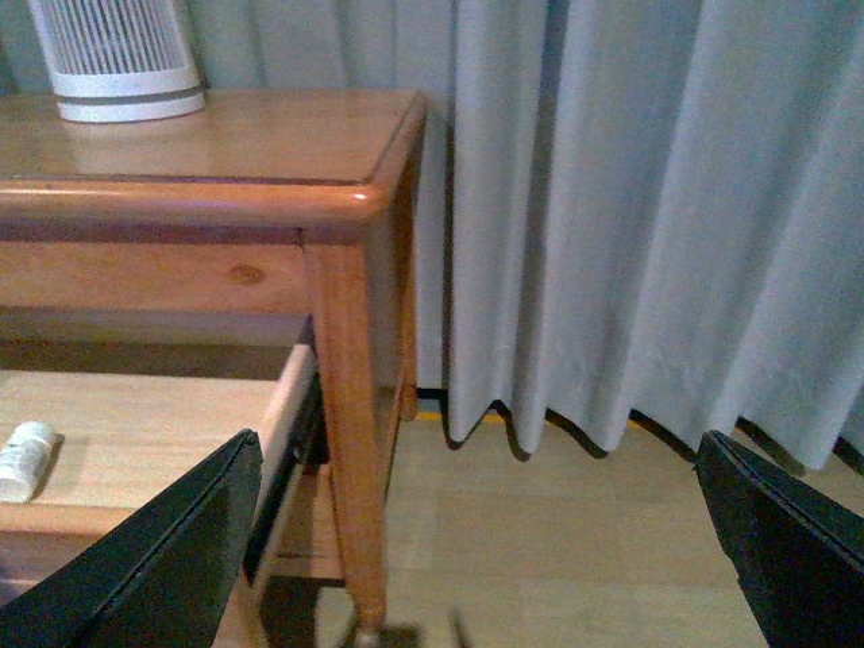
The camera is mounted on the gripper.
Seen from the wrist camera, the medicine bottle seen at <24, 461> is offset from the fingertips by 10.5 inches left.
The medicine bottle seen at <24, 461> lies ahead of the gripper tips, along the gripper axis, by 6.9 inches.
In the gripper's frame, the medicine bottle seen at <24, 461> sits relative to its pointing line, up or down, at 6.8 inches down.
